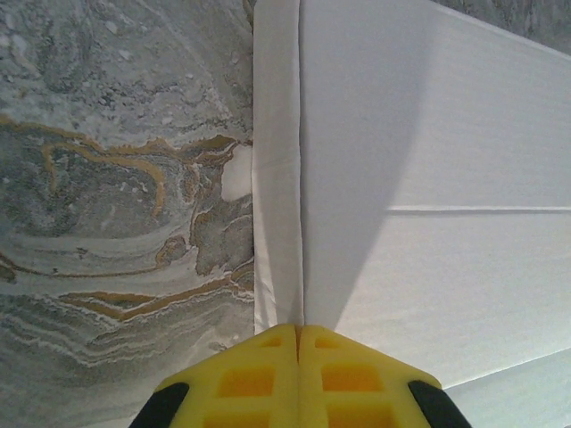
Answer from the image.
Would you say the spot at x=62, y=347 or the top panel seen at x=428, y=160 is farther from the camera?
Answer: The top panel seen at x=428, y=160 is more distant.
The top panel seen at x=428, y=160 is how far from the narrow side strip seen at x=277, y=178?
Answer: The distance is about 2.6 in.
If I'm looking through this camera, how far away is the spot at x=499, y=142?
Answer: I'd say 6.4 in.
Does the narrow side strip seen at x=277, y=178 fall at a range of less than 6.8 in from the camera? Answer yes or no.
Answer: Yes
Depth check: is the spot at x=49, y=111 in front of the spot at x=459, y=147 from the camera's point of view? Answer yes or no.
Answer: Yes
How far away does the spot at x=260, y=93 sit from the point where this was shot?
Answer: Approximately 4.5 in.
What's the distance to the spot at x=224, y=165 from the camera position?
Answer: Estimated at 4.3 in.
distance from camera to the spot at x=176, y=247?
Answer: Maybe 3.9 in.
